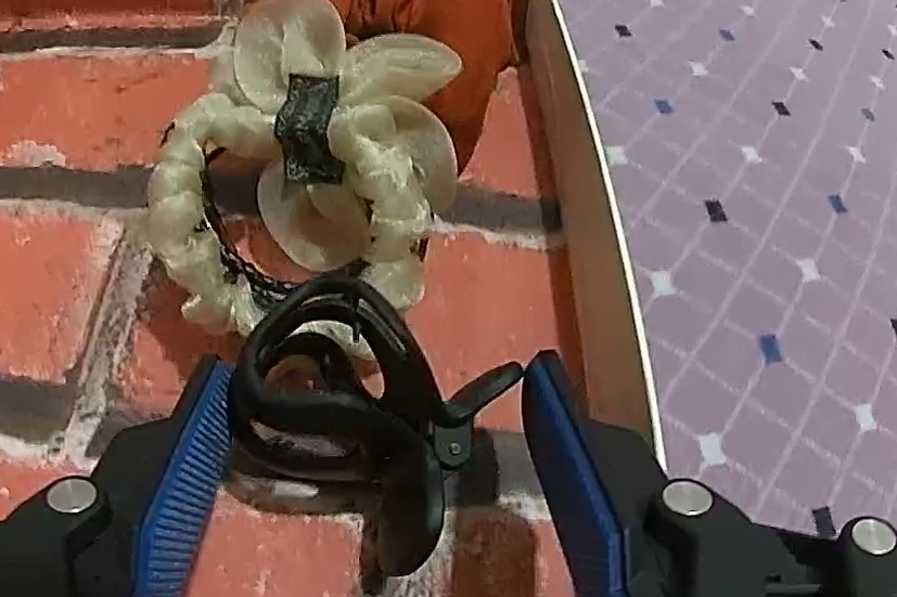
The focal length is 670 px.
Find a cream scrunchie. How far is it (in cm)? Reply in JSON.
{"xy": [393, 146], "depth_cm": 14.7}
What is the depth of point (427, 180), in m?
0.148
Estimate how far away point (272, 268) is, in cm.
17.5
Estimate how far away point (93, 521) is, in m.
0.066
